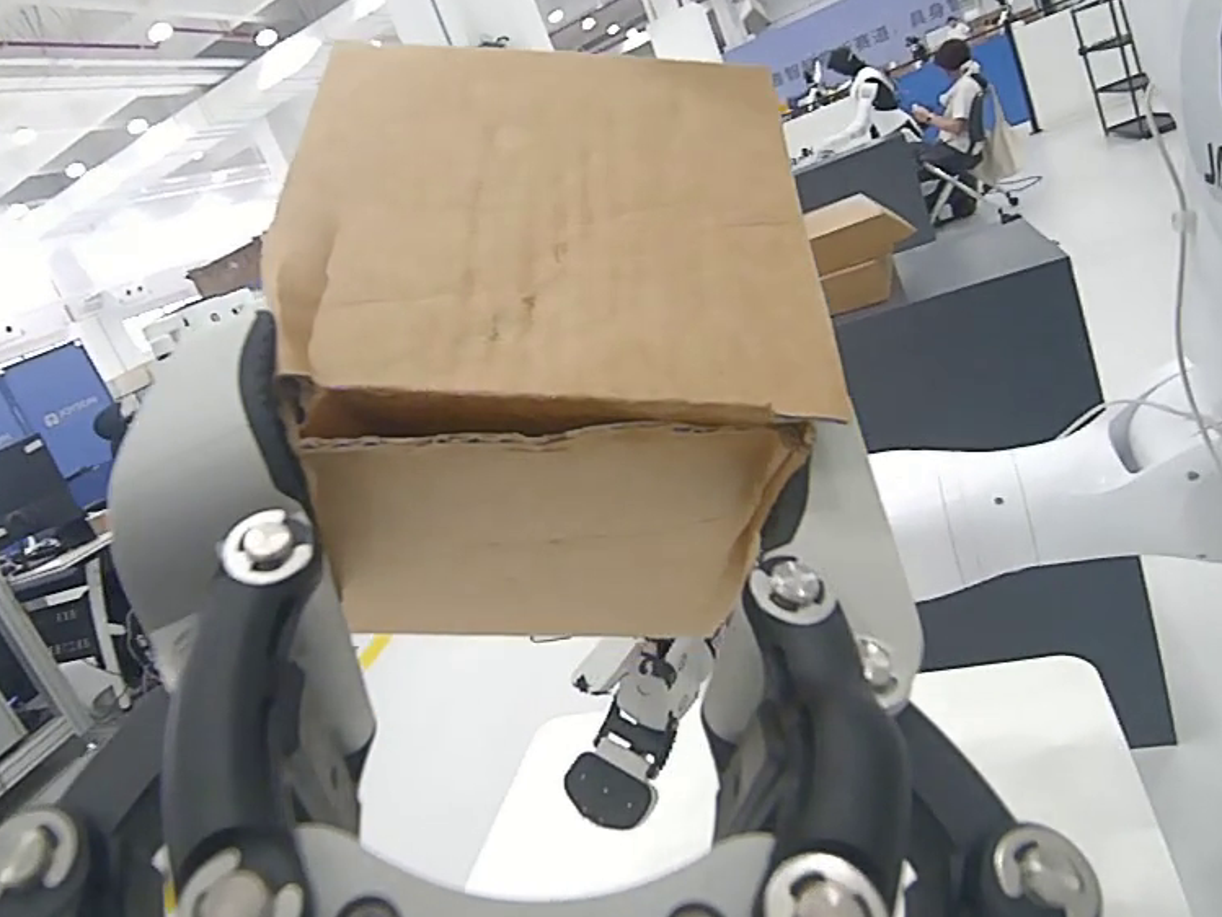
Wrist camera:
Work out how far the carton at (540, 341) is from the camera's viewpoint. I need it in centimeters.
10.4 centimetres
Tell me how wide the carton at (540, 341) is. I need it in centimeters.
7.5 centimetres
